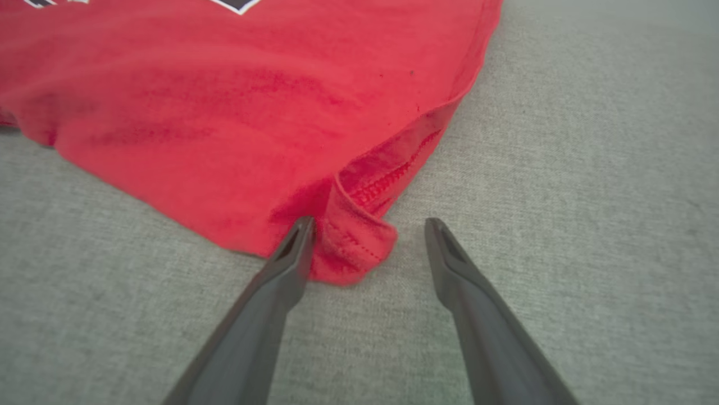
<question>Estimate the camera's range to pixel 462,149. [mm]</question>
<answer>131 mm.</answer>
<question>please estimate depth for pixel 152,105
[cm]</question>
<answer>12.4 cm.</answer>
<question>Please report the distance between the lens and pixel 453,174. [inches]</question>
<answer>4.8 in.</answer>
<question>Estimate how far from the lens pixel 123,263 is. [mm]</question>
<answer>100 mm.</answer>
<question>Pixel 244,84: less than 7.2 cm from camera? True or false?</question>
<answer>False.</answer>
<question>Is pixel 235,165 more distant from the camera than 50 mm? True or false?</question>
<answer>True.</answer>
